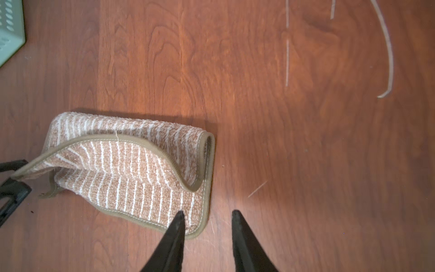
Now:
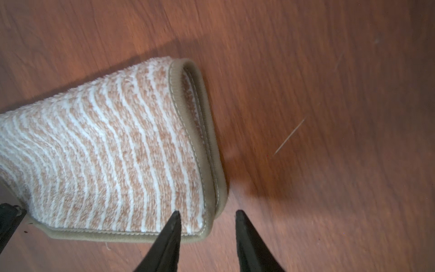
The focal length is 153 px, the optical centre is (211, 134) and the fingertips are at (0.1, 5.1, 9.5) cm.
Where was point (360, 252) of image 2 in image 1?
out of view
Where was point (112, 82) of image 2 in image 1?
[164, 127]
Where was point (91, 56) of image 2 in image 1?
[153, 105]
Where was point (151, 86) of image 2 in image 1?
[185, 139]
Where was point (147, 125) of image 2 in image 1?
[174, 156]
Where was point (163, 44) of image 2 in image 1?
[197, 114]
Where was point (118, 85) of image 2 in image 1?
[167, 130]
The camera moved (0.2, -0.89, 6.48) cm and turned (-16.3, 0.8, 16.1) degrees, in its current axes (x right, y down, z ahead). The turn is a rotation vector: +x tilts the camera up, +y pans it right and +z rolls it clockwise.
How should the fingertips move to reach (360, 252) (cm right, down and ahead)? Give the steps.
Same point in image 1: out of view, so can't triangulate
Estimated depth ≈ 9.6 cm
Right of the camera ≈ 9.4 cm
Down from the camera ≈ 7.0 cm
From the fingertips = (right, down, depth) - fingertips = (9.4, 7.0, 9.6) - (0.1, 5.1, 9.5) = (9.3, 1.9, 0.1) cm
If I closed now, would that point be between the fingertips? no
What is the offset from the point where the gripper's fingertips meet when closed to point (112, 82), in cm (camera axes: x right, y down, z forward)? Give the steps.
Same point in image 1: (164, 127)
Lens distortion: small
With the camera's turn undone = (164, 127) rotated by (16.3, -0.8, -16.1) degrees = (153, 97)
Shift in x = 153 - 112 = 41 px
Pixels from centre = 153 - 211 = -58 px
Depth = (focal length · move right - pixels from centre · move ahead) / shift = (153 · 0.2 - (-58) · 6.48) / 41 = (30.6 - (-375.84)) / 41 = 406.44 / 41 = 9.9 cm
Right of the camera ≈ -6.4 cm
Down from the camera ≈ -3.2 cm
From the fingertips = (right, down, depth) - fingertips = (-6.4, -3.2, 9.9) - (0.1, 5.1, 9.5) = (-6.5, -8.3, 0.4) cm
If I closed now, would that point be between the fingertips? no
